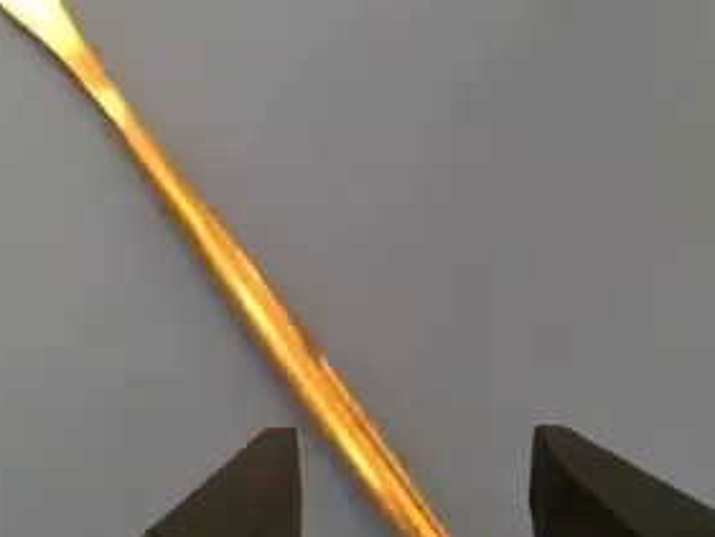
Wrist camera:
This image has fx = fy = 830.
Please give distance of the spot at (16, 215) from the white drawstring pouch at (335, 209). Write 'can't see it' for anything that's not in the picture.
can't see it

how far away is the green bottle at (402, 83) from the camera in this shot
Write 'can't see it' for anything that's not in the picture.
can't see it

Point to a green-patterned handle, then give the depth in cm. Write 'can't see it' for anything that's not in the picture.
can't see it

Find the gold spoon. Give the pixel, then the depth in cm. Write 'can't see it' for anything that's not in the picture.
(227, 283), 17.0 cm

